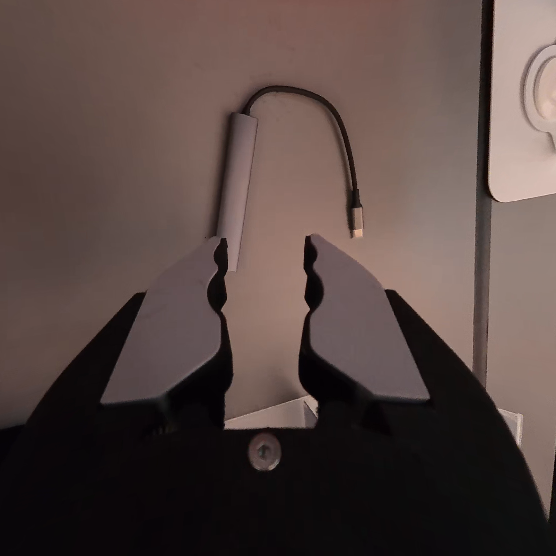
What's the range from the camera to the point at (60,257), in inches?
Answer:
7.5 in
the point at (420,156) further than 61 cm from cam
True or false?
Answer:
false
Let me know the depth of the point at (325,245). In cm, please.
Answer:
12.0 cm
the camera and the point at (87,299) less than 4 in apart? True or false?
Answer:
false
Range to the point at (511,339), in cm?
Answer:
38.0 cm
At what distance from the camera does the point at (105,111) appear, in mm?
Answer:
178 mm
